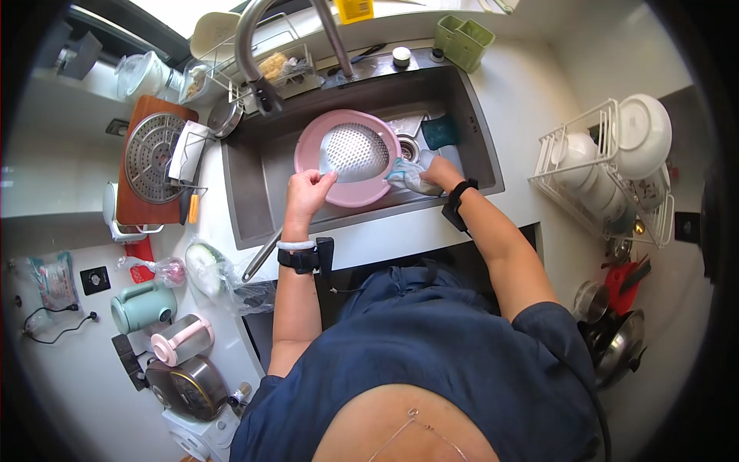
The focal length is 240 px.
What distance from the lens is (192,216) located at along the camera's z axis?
0.571 meters

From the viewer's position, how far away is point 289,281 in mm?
354

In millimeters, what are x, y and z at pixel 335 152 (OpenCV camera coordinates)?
(-47, -136, 433)

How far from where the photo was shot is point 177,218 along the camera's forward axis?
1.742ft

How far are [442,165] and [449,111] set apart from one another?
0.320 meters

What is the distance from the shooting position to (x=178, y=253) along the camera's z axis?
0.655 m

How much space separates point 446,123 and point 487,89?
0.196m

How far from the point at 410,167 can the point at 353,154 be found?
25.1 cm

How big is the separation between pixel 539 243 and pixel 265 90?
0.750m

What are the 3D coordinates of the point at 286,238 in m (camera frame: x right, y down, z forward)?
(-0.117, 0.023, 0.363)

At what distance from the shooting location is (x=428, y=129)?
2.399ft

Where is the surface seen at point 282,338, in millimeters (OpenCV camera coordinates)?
(-128, 187, 341)

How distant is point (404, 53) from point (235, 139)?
1.831 feet

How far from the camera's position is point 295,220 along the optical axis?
1.186 ft

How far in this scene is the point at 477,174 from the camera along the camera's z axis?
589 mm

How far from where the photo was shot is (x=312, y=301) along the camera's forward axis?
376 mm

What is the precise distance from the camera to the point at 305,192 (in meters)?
0.371
